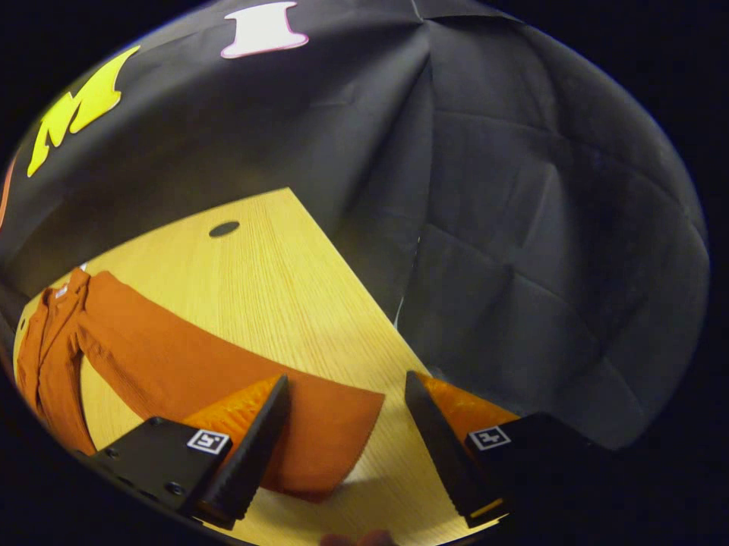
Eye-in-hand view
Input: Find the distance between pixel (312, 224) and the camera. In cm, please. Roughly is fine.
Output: 33 cm.
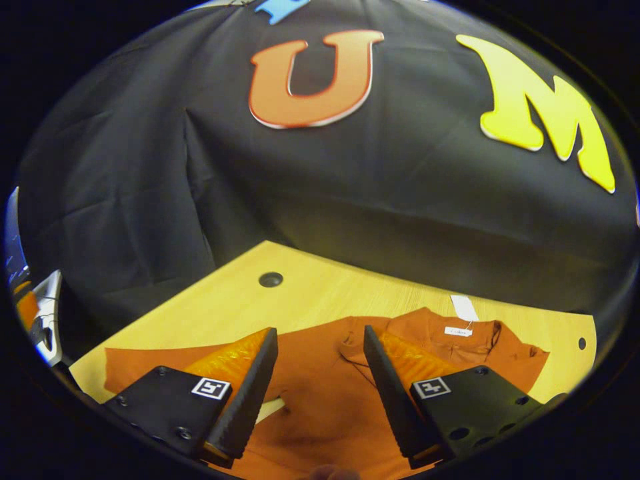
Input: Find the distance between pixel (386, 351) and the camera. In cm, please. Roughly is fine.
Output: 11 cm.
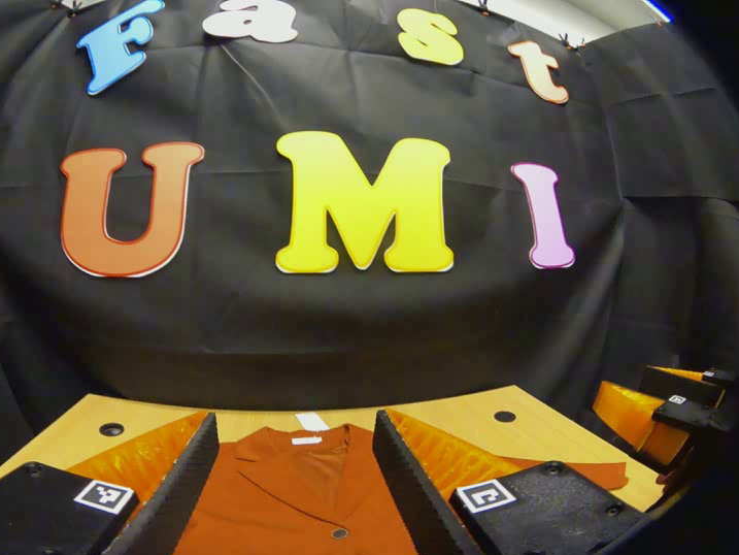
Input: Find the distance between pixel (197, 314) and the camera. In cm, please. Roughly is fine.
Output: 49 cm.
